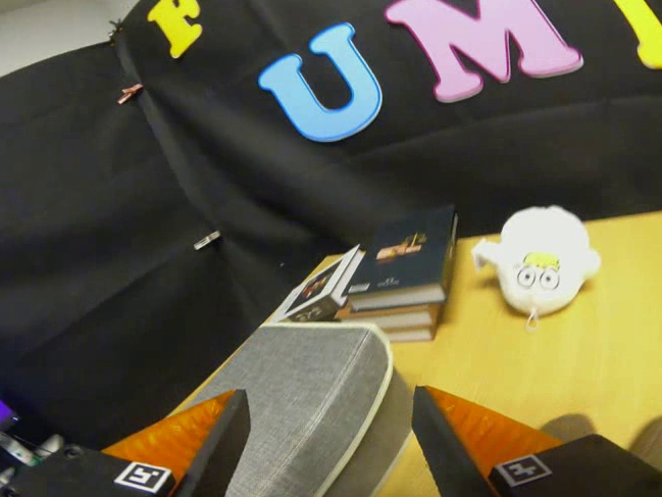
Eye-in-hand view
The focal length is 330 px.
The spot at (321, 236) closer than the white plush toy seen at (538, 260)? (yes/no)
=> No.
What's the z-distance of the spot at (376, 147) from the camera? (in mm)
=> 809
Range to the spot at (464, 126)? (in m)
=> 0.675
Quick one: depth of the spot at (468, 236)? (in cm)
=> 81.3
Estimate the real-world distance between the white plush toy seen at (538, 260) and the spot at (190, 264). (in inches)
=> 41.7
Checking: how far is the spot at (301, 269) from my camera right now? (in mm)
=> 1143
